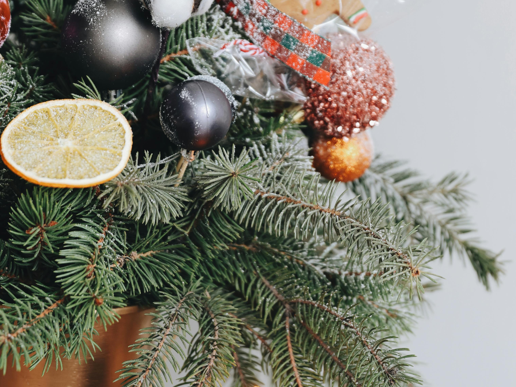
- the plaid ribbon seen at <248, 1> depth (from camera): 53.2 cm
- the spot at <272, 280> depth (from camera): 53.9 cm
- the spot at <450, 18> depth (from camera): 73.5 cm
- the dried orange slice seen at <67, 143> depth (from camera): 44.8 cm
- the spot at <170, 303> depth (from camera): 50.3 cm
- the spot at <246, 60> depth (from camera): 55.6 cm
